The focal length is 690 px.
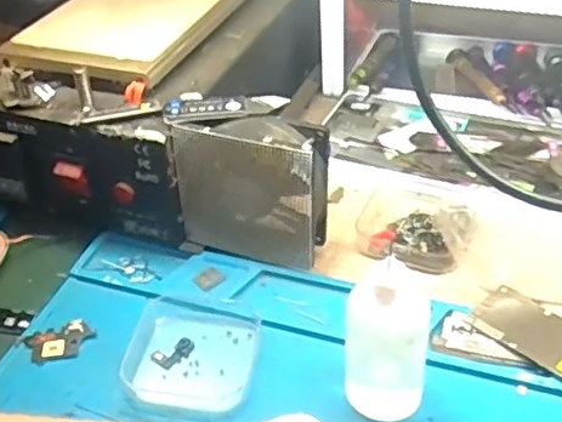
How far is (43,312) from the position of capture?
38.2cm

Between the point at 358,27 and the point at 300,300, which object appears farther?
the point at 358,27

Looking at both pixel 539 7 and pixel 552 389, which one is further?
pixel 539 7

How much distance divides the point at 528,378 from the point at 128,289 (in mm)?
213

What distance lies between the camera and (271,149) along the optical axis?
35.2 cm

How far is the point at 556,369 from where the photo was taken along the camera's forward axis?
13.15 inches

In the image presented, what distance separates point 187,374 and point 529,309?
17.5 cm

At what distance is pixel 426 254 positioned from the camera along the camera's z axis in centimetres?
40.0

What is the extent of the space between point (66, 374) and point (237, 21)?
25.0 cm

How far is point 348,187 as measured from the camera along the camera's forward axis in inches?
18.33

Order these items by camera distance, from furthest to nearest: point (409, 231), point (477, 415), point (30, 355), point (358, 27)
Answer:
point (358, 27), point (409, 231), point (30, 355), point (477, 415)

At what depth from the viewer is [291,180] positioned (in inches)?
14.29

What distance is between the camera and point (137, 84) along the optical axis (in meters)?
0.387

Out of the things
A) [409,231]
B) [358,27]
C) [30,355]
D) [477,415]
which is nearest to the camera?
[477,415]

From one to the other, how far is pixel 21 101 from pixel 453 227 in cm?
25.8

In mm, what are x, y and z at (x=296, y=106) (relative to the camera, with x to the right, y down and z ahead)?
(12, -81, 536)

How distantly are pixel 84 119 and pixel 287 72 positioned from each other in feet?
0.600

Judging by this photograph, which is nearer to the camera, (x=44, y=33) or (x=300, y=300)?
(x=300, y=300)

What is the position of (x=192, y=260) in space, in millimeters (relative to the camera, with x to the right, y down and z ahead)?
(-52, 29, 404)

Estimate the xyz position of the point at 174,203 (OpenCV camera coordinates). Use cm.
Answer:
(-6.1, -0.5, 39.4)

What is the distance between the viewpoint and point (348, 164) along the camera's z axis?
48.3cm

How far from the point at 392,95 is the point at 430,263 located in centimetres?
17.9

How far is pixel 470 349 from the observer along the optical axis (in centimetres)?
34.8
